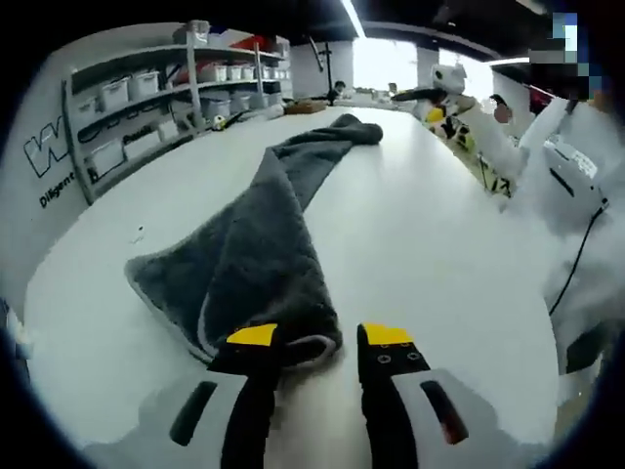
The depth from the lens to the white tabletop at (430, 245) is 0.206 m.
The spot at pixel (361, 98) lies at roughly 2.912 m from the camera.
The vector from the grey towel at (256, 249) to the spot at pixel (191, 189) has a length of 0.280 m.
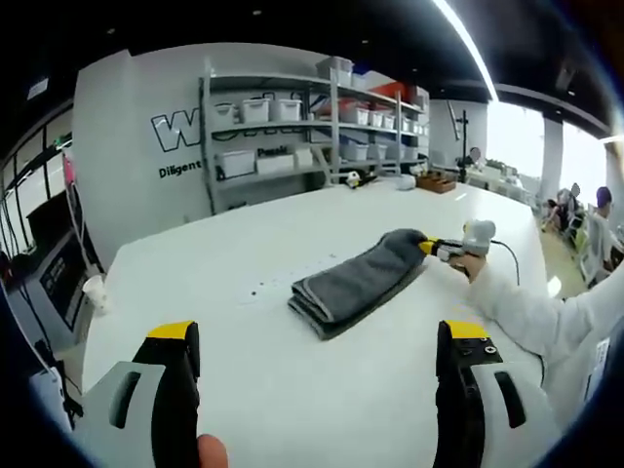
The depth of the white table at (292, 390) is 0.224 m.
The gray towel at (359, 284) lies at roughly 0.365 m from the camera.
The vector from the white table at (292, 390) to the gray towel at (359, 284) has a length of 0.218 m.
